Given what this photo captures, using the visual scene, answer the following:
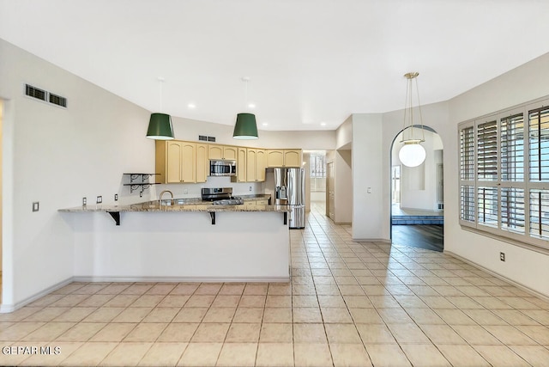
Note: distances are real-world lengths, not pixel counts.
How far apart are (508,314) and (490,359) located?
1001mm

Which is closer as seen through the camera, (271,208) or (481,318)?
(481,318)

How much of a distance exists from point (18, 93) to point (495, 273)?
6.19 metres

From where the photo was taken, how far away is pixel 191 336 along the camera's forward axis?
237cm

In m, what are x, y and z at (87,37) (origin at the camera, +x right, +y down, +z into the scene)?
(-1.81, -1.41, 2.63)

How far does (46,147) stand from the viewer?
124 inches

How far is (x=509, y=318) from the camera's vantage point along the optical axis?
2664mm

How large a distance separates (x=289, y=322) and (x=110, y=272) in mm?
2559

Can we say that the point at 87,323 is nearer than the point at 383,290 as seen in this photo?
Yes

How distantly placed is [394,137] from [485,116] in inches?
68.9

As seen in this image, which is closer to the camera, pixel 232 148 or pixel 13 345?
pixel 13 345

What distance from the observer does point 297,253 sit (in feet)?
16.1

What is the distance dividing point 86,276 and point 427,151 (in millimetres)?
9370

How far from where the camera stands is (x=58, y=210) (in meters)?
3.33

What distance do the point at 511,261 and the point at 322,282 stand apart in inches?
95.7

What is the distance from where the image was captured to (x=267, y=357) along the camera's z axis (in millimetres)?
2098

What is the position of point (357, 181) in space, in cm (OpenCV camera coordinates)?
(174, -4, 571)

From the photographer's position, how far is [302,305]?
294 cm

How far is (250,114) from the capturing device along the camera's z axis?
3.61 m

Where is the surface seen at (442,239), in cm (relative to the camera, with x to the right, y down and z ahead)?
(373, 124, 606)

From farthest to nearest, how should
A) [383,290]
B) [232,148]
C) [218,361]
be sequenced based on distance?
[232,148] > [383,290] > [218,361]

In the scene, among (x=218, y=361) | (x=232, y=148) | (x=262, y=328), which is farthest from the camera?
(x=232, y=148)

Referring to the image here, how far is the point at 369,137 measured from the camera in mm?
5664
